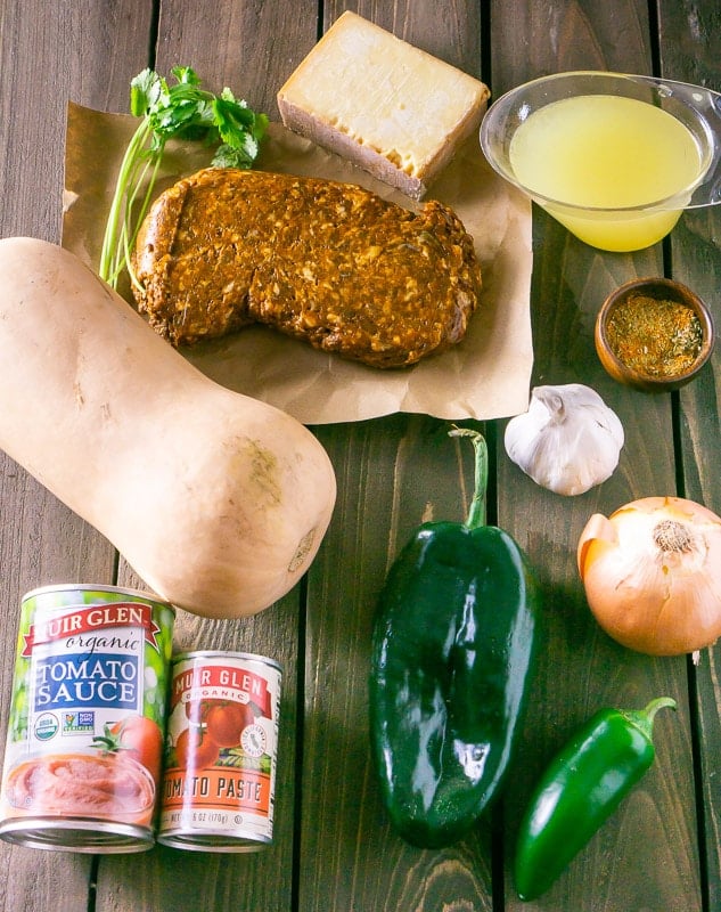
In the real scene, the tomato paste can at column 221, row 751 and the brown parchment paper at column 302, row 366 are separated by 19.2 cm, point to point.
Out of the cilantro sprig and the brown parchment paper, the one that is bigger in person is the brown parchment paper.
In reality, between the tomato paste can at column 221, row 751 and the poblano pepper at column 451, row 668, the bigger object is the poblano pepper.
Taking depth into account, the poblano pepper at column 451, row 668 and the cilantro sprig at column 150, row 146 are 29.1 cm apart.
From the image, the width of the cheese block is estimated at 6.3 cm.
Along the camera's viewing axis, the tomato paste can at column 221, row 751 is 67.4 cm out.
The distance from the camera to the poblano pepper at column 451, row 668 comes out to 70.6 cm.
